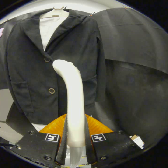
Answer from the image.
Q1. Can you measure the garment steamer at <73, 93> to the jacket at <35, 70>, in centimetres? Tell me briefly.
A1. roughly 18 cm

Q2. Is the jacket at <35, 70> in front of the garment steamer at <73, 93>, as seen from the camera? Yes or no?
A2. No.

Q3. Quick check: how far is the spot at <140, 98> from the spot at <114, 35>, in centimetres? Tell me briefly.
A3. Close to 57 cm.

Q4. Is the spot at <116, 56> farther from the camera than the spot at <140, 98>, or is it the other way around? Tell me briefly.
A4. Probably the spot at <116, 56>.

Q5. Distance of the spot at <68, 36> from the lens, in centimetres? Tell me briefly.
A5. Maybe 21 cm.

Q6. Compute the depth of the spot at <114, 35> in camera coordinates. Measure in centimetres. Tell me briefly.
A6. Somewhere near 44 cm.

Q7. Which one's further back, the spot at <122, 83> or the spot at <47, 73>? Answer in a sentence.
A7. My answer is the spot at <122, 83>.

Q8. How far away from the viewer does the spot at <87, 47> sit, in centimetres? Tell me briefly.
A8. Looks like 25 cm.

